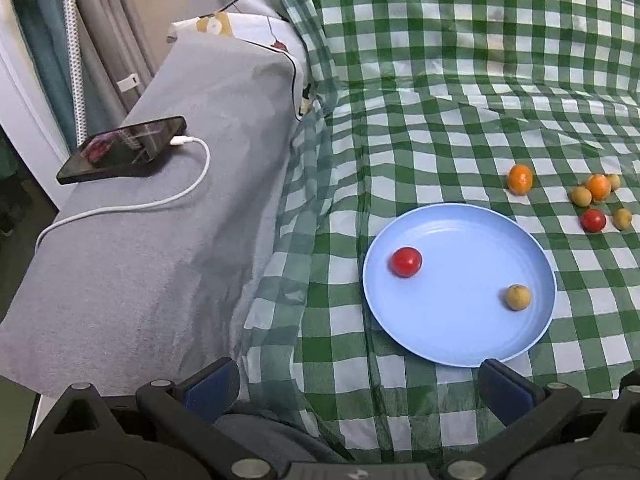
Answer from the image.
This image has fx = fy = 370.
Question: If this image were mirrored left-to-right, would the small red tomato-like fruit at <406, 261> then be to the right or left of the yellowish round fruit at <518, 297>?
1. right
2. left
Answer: 1

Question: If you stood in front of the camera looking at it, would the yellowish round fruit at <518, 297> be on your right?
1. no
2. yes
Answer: 1

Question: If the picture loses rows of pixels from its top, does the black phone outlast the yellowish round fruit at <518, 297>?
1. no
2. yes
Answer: 1

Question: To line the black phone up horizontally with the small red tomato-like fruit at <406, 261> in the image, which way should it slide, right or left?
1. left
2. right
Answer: 2

